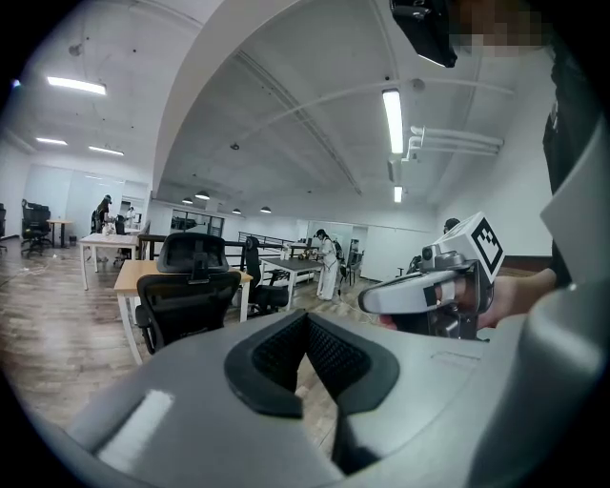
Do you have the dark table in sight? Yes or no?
yes

